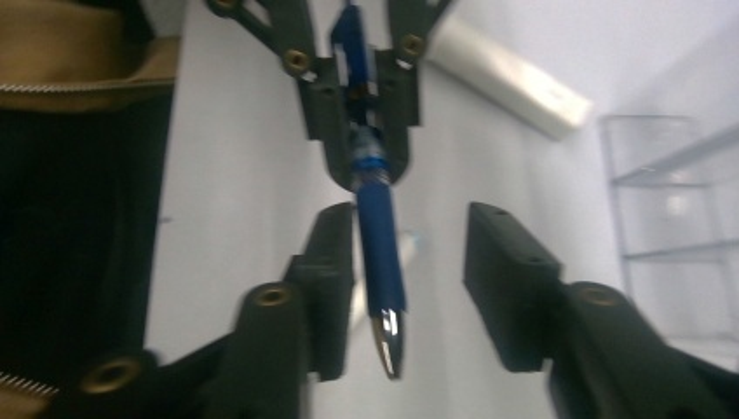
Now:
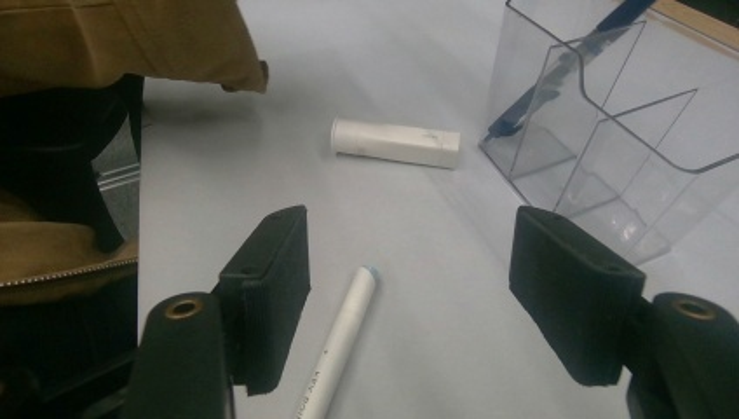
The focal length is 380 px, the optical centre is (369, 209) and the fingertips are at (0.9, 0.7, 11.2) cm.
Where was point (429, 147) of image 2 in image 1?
[549, 109]
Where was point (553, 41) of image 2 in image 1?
out of view
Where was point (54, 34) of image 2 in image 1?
out of view
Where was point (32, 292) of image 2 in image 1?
[51, 101]
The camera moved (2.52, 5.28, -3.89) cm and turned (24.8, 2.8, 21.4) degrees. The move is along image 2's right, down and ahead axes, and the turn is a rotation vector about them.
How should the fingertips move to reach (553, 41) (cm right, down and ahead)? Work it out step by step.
Match in image 1: out of view, so can't triangulate
Depth: about 17.9 cm
Right of the camera: about 8.8 cm
Down from the camera: about -8.0 cm
From the fingertips = (right, down, depth) - fingertips = (8.8, -8.0, 17.9) - (0.9, 0.7, 11.2) = (7.9, -8.7, 6.7) cm
Is that point where the fingertips would close? no
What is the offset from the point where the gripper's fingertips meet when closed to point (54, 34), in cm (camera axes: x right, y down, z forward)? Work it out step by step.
Match in image 1: out of view, so can't triangulate
Depth: about 21.8 cm
Right of the camera = (x - centre x) * depth / focal length = (54 - 369) * 21.8 / 380 = -18.1 cm
Down from the camera = (y - centre y) * depth / focal length = (34 - 209) * 21.8 / 380 = -10.0 cm
From the fingertips = (right, down, depth) - fingertips = (-18.1, -10.0, 21.8) - (0.9, 0.7, 11.2) = (-19.0, -10.7, 10.6) cm
Is that point where the fingertips would close? no
